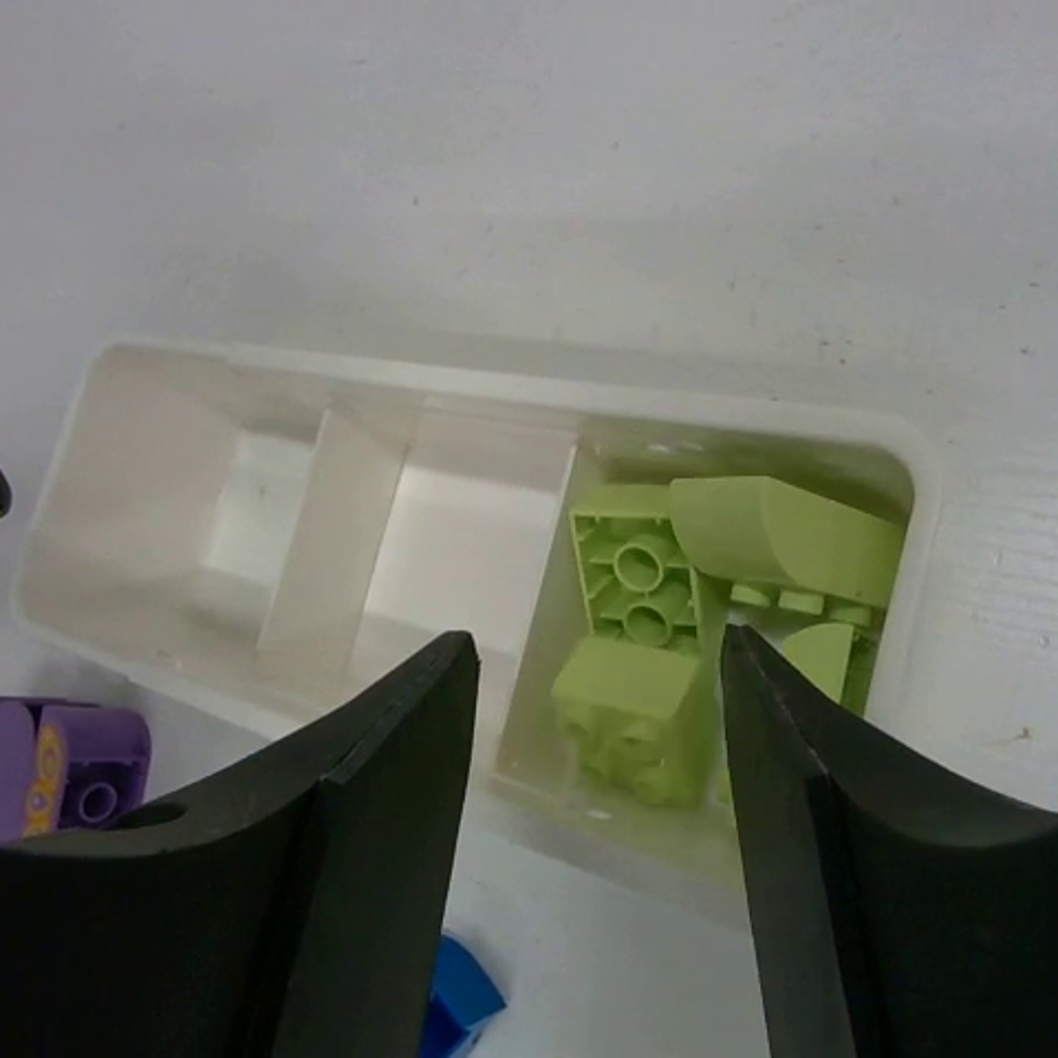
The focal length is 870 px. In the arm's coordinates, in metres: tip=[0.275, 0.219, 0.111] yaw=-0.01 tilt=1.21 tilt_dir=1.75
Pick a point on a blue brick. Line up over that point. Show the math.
Blue brick: at (459, 997)
Going straight down, the gripper lands at: (695, 678)
Error right in the picture: about -0.083 m
Error up in the picture: about -0.076 m
Picture right, in the arm's axes = (cos(yaw), sin(yaw)) = (cos(-0.01), sin(-0.01)) = (1.000, -0.010)
Picture up, in the arm's axes = (-sin(yaw), cos(yaw)) = (0.010, 1.000)
Move = error right * picture right + error up * picture up = -0.083 * (1.000, -0.010) + (-0.076) * (0.010, 1.000) = (-0.084, -0.075) m
Target = tip + move = (0.275, 0.219) + (-0.084, -0.075) = (0.191, 0.144) m
Length of the move = sqrt((-0.084)^2 + (-0.075)^2) = 0.113 m
Lined up before the move (within 0.02 m)? 0.113 >= 0.02, so no
